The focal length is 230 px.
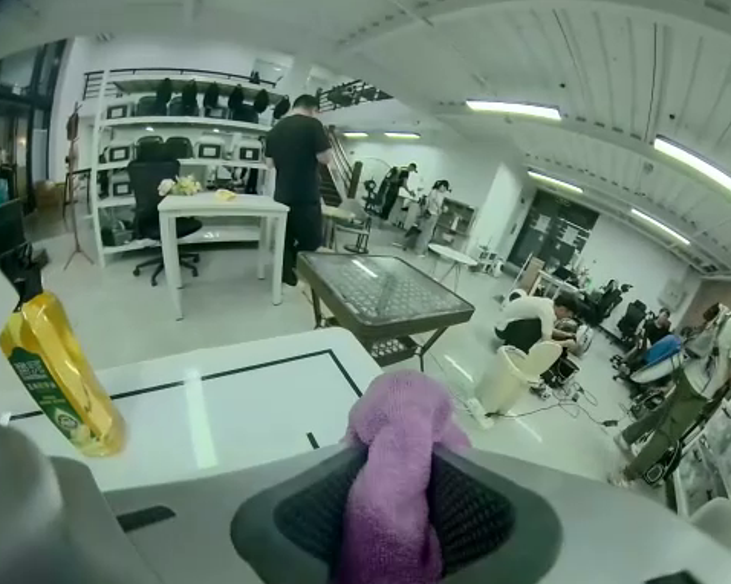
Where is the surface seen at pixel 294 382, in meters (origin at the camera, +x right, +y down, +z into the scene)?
(-0.088, 0.107, 0.262)

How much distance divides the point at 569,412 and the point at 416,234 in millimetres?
4066

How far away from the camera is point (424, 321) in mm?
785

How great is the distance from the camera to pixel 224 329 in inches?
58.75

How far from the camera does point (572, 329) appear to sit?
7.297 feet

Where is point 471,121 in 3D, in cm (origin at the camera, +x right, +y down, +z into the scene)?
(181.6, -323.0, 357.0)

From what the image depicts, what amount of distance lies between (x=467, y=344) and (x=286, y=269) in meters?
1.770

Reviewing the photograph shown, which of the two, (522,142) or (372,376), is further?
(522,142)

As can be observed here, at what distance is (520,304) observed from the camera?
6.048ft

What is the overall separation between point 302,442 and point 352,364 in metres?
0.132

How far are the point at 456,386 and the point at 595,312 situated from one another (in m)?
3.785

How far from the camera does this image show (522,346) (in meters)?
1.775

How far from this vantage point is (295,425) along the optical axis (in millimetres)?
211

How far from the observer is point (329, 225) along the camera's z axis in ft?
8.838

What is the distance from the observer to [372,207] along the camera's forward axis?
5465 millimetres

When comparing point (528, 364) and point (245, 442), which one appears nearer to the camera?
point (245, 442)

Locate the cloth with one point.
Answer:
(399,410)

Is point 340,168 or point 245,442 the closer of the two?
point 245,442
